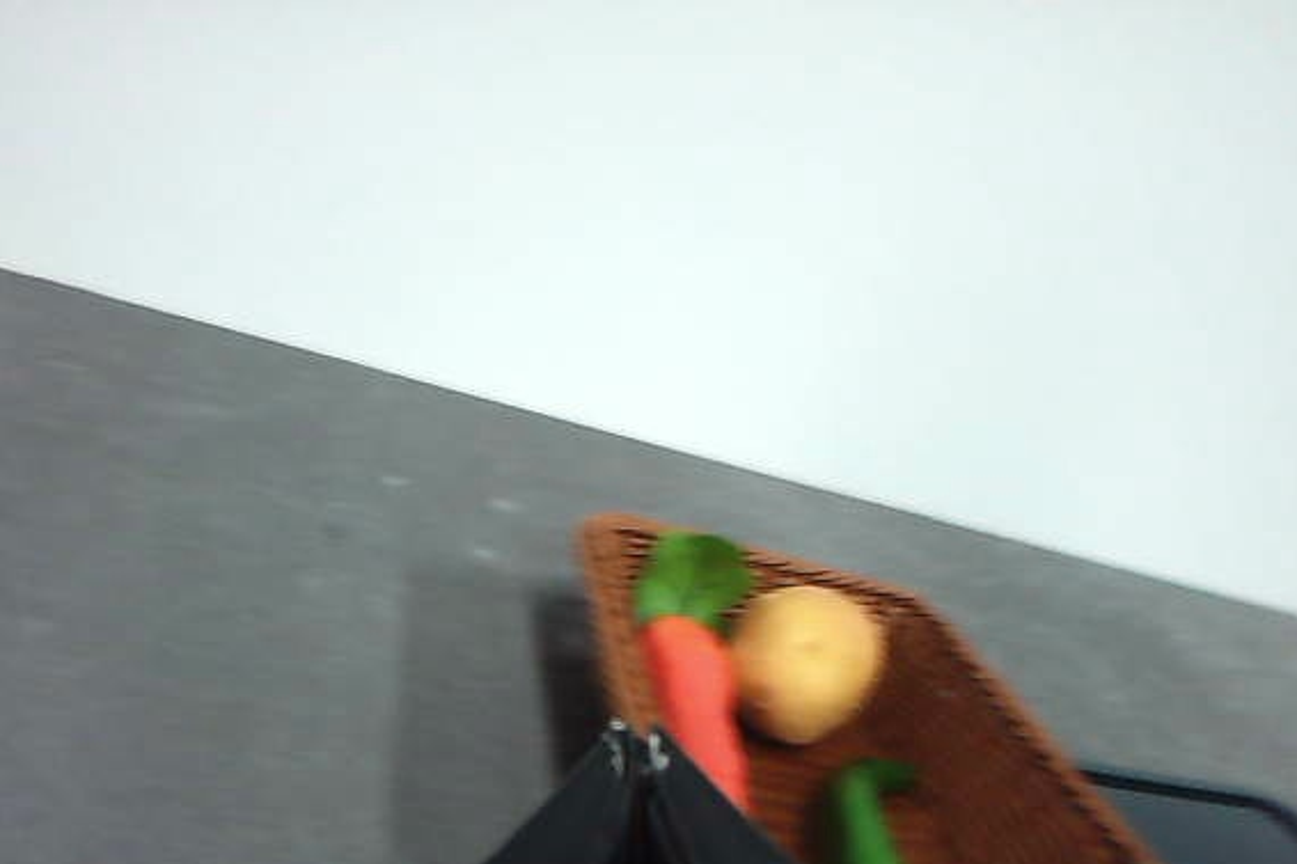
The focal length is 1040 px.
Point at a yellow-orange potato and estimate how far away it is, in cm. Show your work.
Pixel: (805, 661)
Opposite edges: (800, 586), (825, 737)
Span in pixels = √((825 − 800)² + (737 − 586)²) = 153 px
True span ≈ 6.5 cm
Distance = focal length × true span ÷ span in pixels = 1040 × 6.5 ÷ 153 = 44.2 cm
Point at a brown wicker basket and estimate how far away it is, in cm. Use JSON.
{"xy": [1034, 807], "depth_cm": 40.1}
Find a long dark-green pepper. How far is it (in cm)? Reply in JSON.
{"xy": [878, 860], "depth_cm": 34.4}
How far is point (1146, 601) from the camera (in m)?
0.913
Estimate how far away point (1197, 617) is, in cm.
92.6
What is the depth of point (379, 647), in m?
0.422
